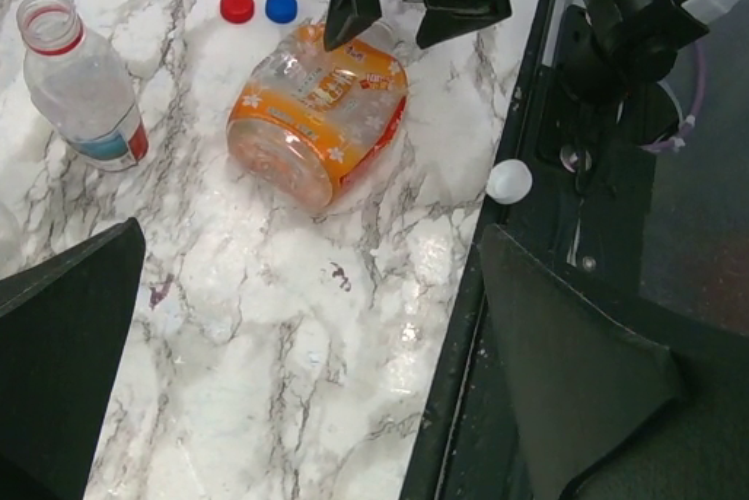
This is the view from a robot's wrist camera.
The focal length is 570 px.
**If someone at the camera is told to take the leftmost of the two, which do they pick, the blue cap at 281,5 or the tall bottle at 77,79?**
the tall bottle

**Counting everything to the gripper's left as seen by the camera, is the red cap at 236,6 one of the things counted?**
yes

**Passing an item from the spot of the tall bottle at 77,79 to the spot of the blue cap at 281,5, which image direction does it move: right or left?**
right

